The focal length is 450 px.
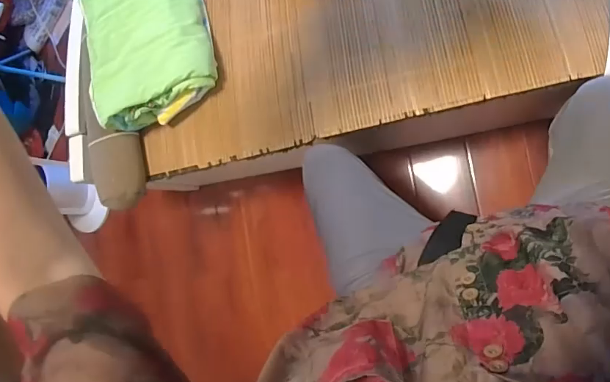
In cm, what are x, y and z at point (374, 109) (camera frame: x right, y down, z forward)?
(11.4, -13.5, 73.5)

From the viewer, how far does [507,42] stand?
0.653 meters

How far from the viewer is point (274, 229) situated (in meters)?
1.257

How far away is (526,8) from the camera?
63.8cm

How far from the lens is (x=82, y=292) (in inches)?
10.21

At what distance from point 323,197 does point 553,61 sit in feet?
1.422

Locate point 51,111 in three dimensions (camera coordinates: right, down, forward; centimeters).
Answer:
(-104.8, -26.1, 160.2)

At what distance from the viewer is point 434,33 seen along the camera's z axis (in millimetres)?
699

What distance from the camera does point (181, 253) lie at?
134.7cm

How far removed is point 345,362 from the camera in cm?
28.2

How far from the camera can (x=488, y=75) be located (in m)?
0.662

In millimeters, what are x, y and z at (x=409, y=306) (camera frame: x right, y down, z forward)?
(78, 92, 341)

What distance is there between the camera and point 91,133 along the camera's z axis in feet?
2.936
